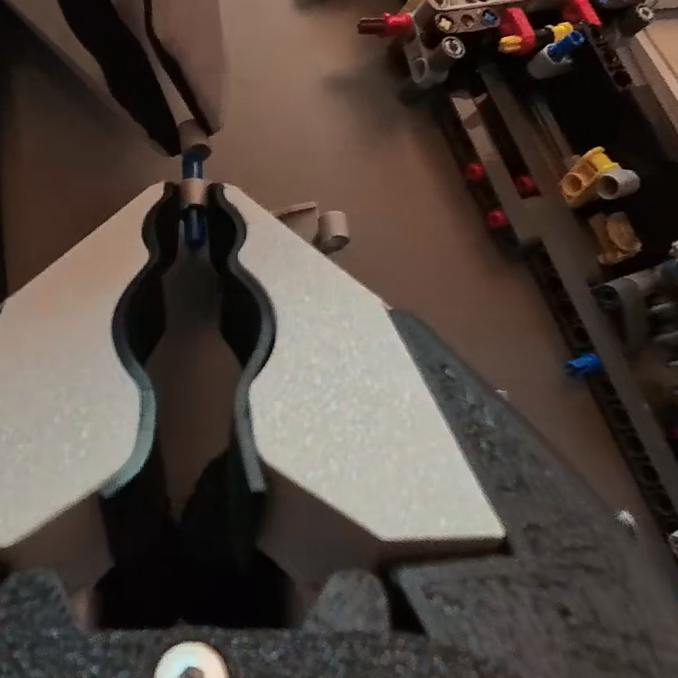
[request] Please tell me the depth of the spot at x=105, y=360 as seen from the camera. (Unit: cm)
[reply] From the lens, the spot at x=105, y=360 is about 8.2 cm away.
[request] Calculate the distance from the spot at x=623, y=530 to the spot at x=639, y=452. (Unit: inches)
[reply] Measured in 3D, the distance from the spot at x=623, y=530 to the spot at x=639, y=452 is 5.4 in.
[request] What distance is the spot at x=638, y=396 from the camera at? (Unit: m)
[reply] From the viewpoint of this photo, the spot at x=638, y=396 is 0.202 m away.
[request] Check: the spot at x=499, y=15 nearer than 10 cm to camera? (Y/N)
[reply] N
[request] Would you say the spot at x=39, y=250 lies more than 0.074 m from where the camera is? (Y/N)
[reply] Y
